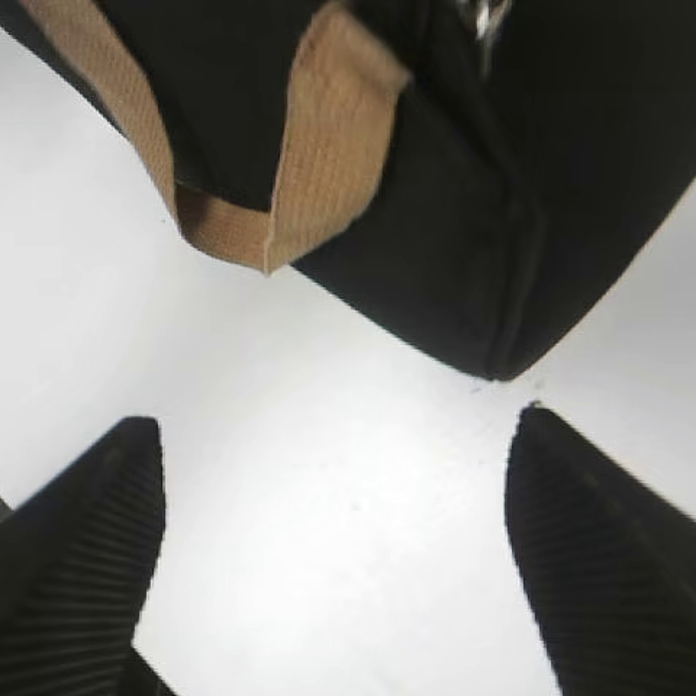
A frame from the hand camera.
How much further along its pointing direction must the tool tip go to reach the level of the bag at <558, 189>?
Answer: 0.171 m
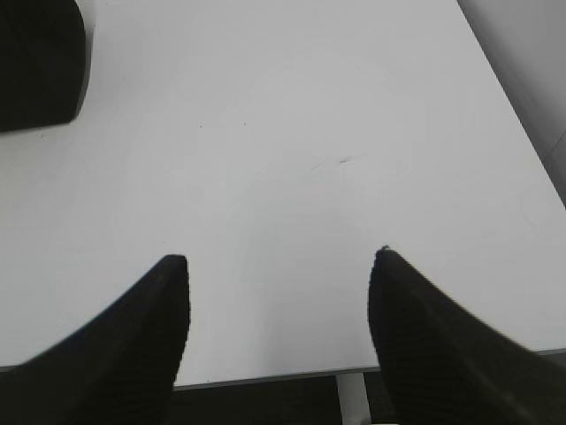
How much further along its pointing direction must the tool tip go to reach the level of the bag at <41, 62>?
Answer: 0.239 m
